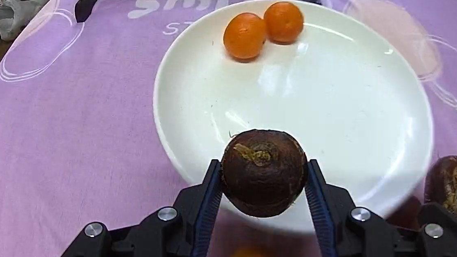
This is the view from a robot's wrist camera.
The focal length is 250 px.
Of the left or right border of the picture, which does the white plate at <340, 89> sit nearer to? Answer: Right.
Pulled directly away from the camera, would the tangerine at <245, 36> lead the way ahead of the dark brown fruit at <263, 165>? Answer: Yes.
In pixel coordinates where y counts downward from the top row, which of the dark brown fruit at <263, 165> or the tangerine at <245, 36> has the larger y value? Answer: The dark brown fruit.
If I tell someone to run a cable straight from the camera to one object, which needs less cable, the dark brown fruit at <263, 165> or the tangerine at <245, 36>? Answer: The dark brown fruit.
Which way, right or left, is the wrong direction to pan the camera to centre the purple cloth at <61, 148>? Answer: Right.
